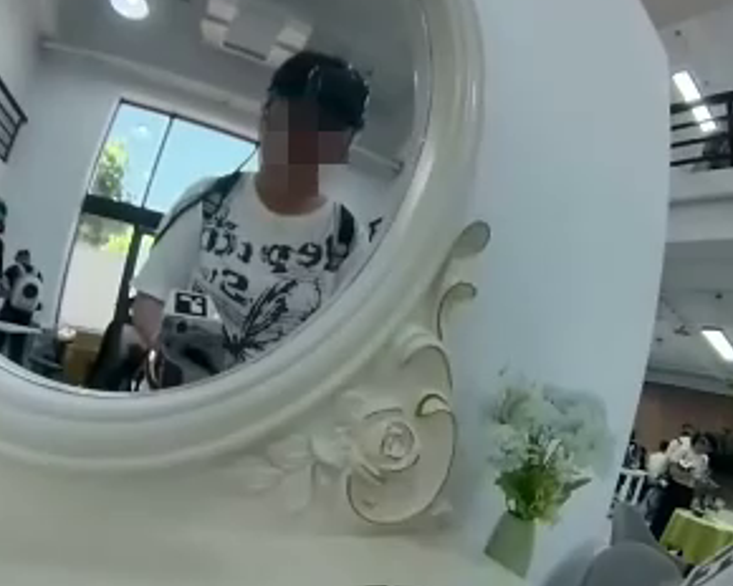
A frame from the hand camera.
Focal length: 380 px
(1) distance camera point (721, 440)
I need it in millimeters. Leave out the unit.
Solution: 3387
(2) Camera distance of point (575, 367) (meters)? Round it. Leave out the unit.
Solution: 0.52
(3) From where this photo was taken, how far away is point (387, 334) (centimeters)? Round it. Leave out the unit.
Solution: 32
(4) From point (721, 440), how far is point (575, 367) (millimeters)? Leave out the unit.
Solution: 5217
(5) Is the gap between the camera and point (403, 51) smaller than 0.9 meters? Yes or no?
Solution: Yes
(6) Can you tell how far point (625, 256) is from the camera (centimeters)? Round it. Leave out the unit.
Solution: 62
